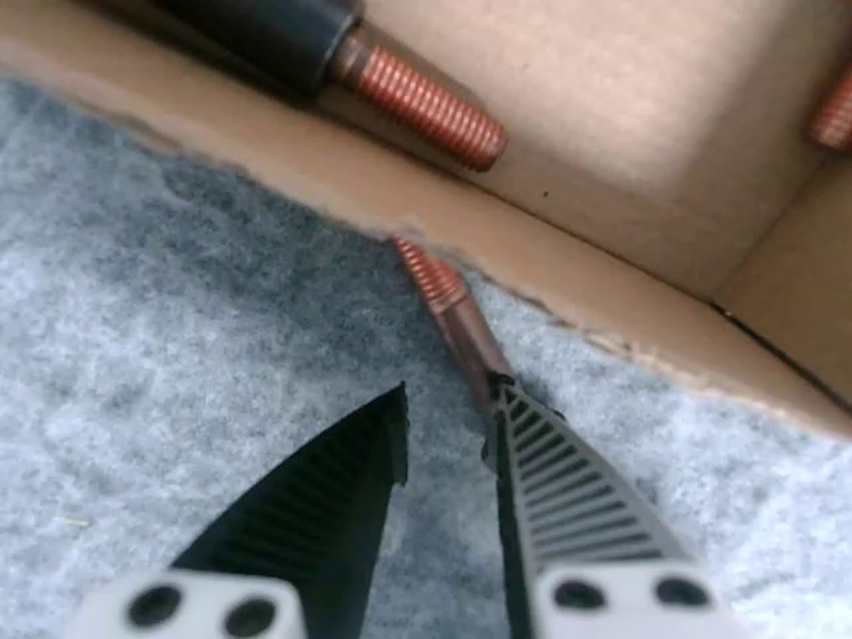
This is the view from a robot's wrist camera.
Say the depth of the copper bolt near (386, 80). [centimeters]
It's roughly 10 cm from the lens.
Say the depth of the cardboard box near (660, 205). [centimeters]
It's roughly 12 cm from the lens.
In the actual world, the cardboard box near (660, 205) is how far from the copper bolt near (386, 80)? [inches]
The distance is about 2 in.
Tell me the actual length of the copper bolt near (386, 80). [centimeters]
Roughly 3 cm.
